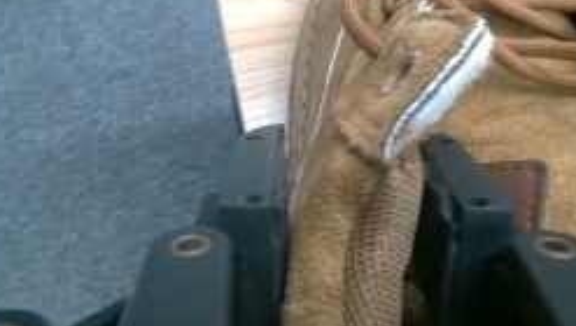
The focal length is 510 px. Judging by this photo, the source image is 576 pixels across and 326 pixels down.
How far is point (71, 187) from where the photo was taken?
0.850 meters

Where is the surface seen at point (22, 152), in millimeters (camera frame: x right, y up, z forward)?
(-442, 17, 862)

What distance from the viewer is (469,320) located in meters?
0.082

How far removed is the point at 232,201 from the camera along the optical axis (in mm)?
84

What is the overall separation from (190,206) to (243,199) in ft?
2.570

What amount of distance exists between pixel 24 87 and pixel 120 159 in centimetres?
21.4

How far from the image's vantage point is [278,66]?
0.768 ft

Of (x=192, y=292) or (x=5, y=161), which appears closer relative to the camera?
(x=192, y=292)

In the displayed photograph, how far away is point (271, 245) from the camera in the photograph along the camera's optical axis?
0.084 meters

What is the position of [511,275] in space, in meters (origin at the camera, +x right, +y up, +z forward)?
(0.033, -0.017, 0.073)

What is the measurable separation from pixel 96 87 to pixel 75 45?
0.091 m

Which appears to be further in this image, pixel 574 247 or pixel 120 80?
pixel 120 80

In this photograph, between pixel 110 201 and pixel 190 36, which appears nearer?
pixel 110 201

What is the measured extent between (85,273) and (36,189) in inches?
6.43

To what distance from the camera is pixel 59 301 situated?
0.798 meters

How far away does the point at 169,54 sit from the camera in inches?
36.47

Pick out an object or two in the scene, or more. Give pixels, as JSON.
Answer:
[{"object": "boot", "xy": [472, 50]}]

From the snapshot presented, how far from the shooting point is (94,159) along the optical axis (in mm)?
865
